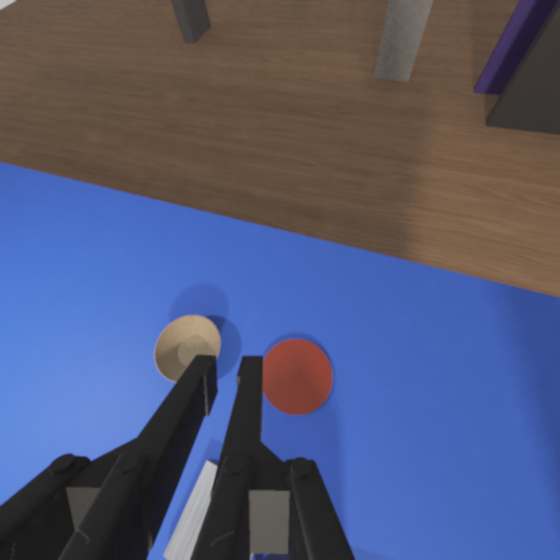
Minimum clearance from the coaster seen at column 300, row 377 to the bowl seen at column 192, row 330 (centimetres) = 6
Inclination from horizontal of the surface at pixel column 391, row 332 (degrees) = 0
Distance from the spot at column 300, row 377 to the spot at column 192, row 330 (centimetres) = 16
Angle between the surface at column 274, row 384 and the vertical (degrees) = 90
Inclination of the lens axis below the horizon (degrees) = 63
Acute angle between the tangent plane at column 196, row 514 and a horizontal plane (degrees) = 0
